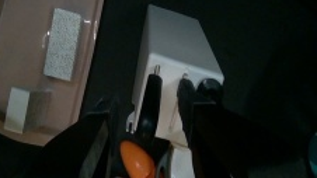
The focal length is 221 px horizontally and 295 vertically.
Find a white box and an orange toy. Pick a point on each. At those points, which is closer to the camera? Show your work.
White box: at (171, 53), depth ≈ 20.5 cm
Orange toy: at (134, 160), depth ≈ 29.3 cm
Comparison: 20.5 < 29.3
Closer: white box
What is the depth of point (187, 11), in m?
0.34
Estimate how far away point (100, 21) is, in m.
0.33
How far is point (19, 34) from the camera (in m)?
0.32
